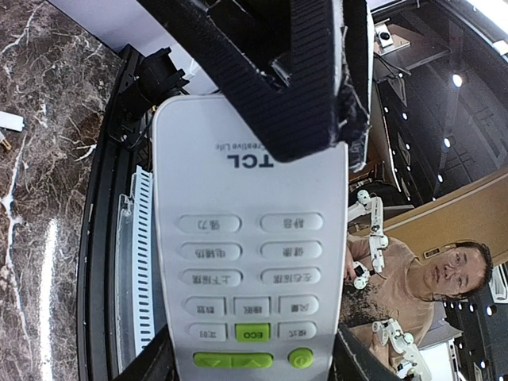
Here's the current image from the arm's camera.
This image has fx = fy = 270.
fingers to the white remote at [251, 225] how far It's 0.049 m.
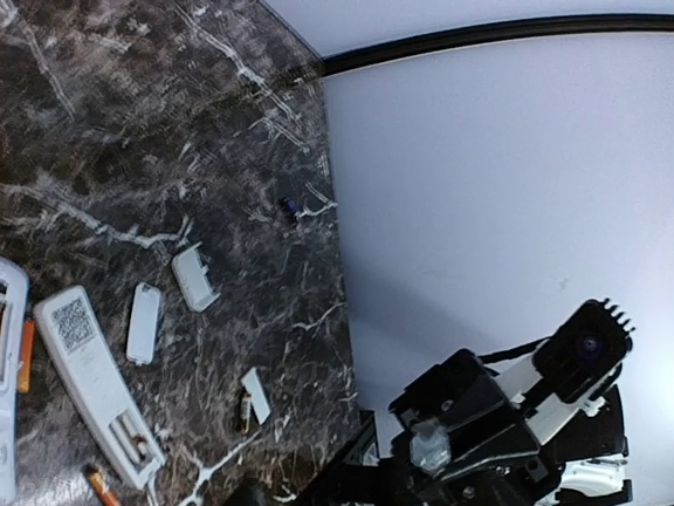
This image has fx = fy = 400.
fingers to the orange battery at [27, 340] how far It's 0.225 m.
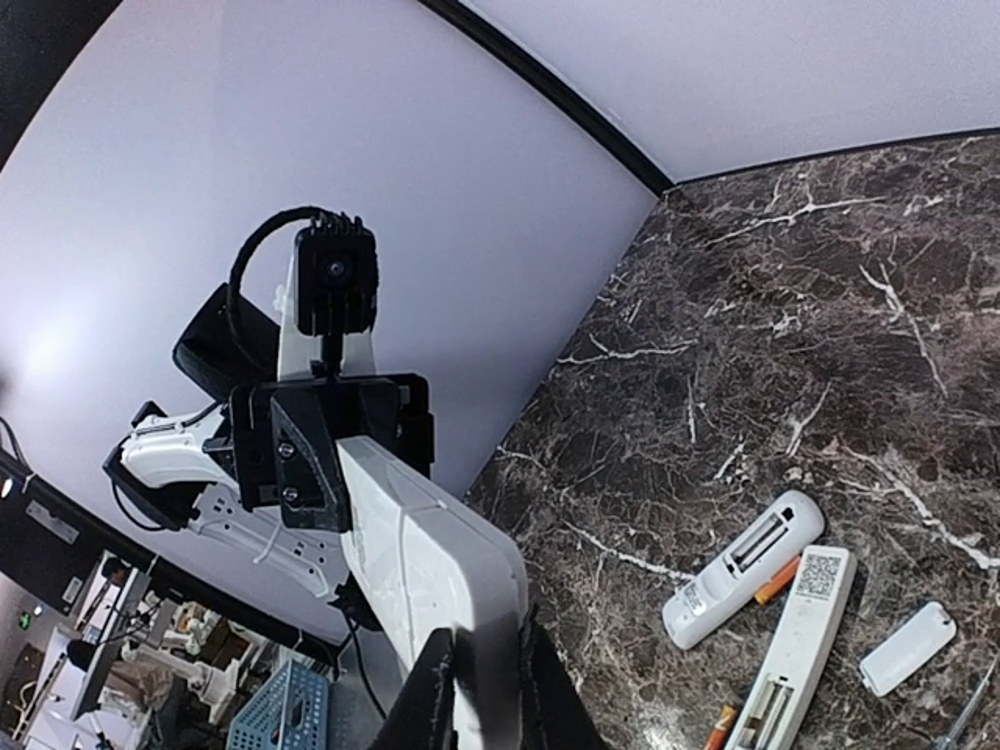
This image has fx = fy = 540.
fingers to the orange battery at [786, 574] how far It's 0.308 m.
